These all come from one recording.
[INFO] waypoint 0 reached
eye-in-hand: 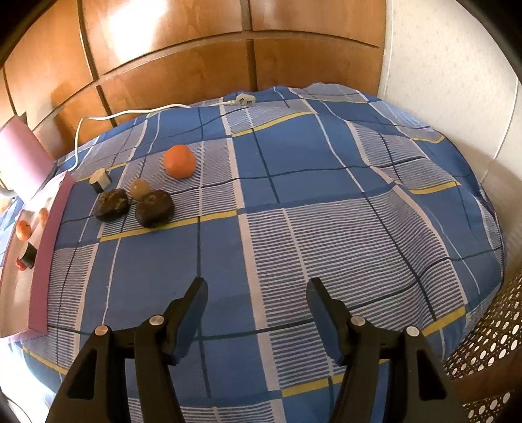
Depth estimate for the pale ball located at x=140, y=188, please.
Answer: 0.20 m
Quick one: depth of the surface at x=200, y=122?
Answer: 0.30 m
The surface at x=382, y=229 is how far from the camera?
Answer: 0.16 m
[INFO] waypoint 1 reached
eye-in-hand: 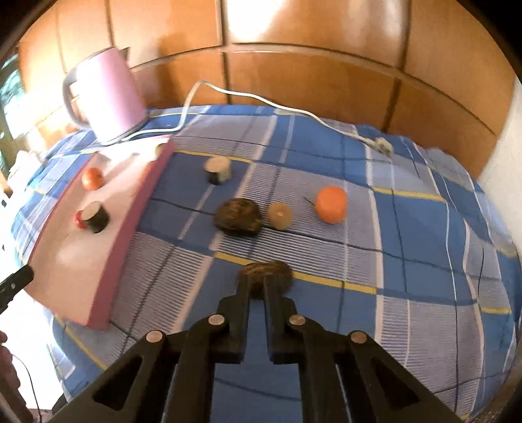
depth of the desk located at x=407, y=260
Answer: 0.18 m
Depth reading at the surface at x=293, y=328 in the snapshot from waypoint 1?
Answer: 0.07 m
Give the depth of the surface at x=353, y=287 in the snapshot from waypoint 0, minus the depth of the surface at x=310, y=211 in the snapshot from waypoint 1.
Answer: -0.09 m
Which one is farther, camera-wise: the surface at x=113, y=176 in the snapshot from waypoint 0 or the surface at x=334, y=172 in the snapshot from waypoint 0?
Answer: the surface at x=113, y=176 in the snapshot from waypoint 0
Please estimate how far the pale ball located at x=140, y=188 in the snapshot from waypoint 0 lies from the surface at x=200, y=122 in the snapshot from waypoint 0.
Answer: 0.17 m
